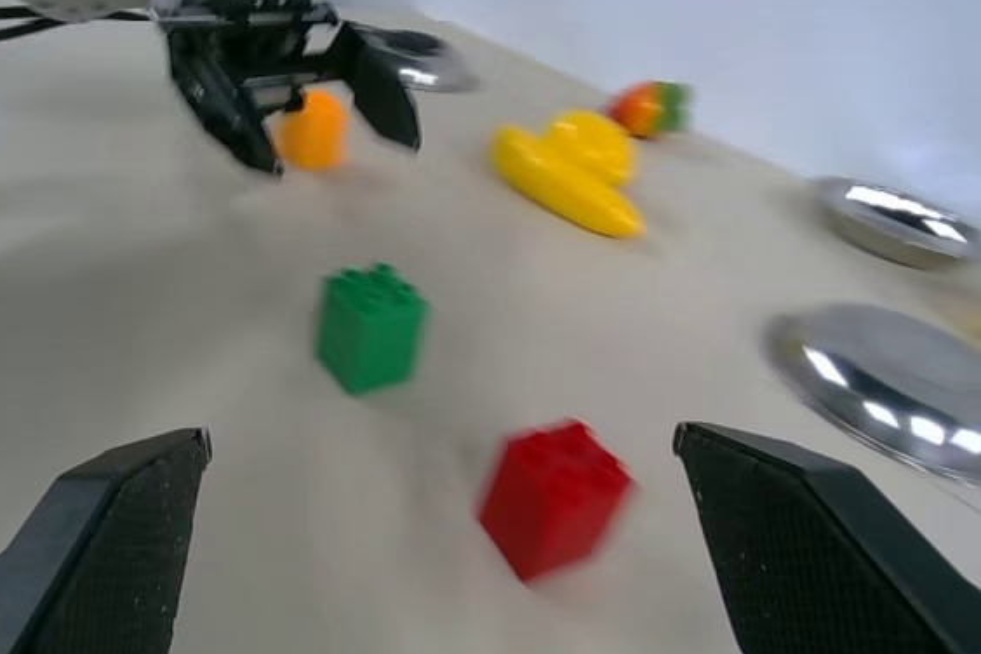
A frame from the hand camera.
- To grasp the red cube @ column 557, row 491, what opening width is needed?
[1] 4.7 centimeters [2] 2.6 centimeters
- [1]
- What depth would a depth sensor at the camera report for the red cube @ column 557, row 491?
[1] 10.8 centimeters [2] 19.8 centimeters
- [2]
